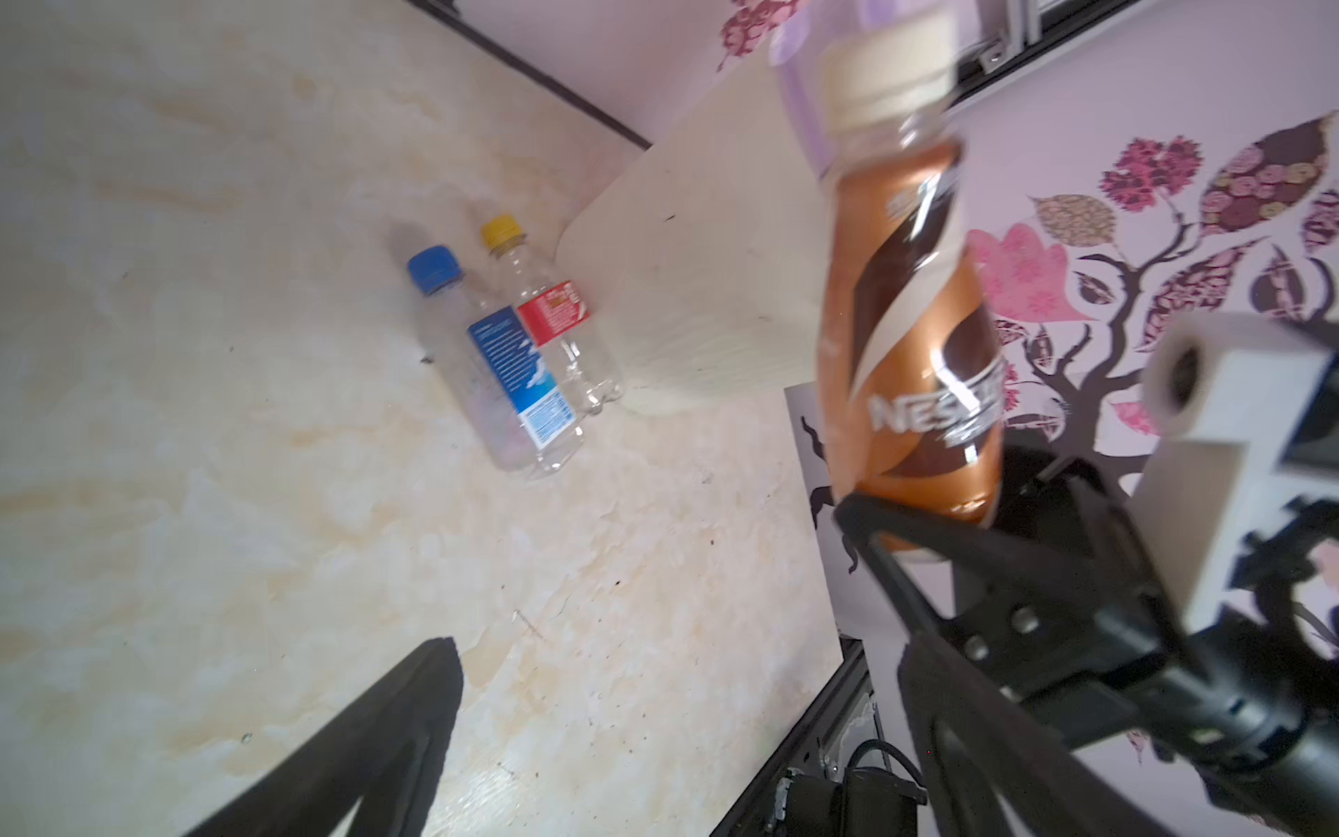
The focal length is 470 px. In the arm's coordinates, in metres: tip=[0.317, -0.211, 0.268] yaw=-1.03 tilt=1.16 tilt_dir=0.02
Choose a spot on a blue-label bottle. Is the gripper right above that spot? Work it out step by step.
Blue-label bottle: at (508, 370)
Spot straight below the gripper: (305, 656)
Offset right in the picture ≈ 0.054 m
Offset up in the picture ≈ 0.159 m
Picture right, in the arm's axes = (cos(yaw), sin(yaw)) = (cos(-1.03), sin(-1.03)) = (0.515, -0.857)
Picture up, in the arm's axes = (-sin(yaw), cos(yaw)) = (0.857, 0.515)
Move = offset right * picture right + offset up * picture up = 0.054 * (0.515, -0.857) + 0.159 * (0.857, 0.515) = (0.164, 0.036) m
New position = tip + move = (0.317, -0.211) + (0.164, 0.036) = (0.481, -0.175) m
Distance to move = sqrt(0.164^2 + 0.036^2) = 0.168 m
Lined up (within 0.02 m)? 0.168 >= 0.02, so no
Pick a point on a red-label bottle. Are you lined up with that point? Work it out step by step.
Red-label bottle: at (562, 326)
Spot straight below the gripper: (305, 656)
Offset right in the picture ≈ 0.089 m
Offset up in the picture ≈ 0.209 m
Picture right, in the arm's axes = (cos(yaw), sin(yaw)) = (cos(-1.03), sin(-1.03)) = (0.515, -0.857)
Picture up, in the arm's axes = (-sin(yaw), cos(yaw)) = (0.857, 0.515)
Move = offset right * picture right + offset up * picture up = 0.089 * (0.515, -0.857) + 0.209 * (0.857, 0.515) = (0.225, 0.031) m
New position = tip + move = (0.317, -0.211) + (0.225, 0.031) = (0.542, -0.180) m
Distance to move = sqrt(0.225^2 + 0.031^2) = 0.227 m
Lined up (within 0.02 m)? 0.227 >= 0.02, so no
